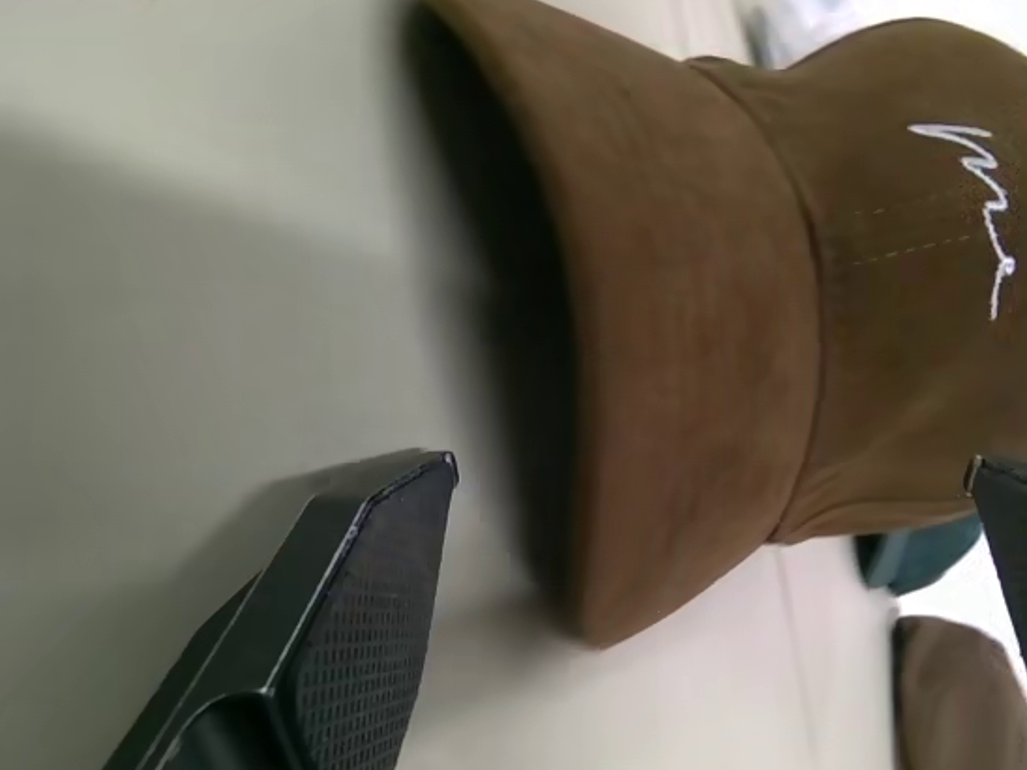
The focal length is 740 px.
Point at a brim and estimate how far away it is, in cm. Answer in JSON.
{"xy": [677, 212], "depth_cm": 11.4}
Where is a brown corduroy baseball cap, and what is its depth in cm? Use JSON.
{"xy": [844, 259], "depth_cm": 15.4}
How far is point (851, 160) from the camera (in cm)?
15.8
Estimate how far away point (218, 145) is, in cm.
8.7
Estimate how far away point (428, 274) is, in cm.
11.3
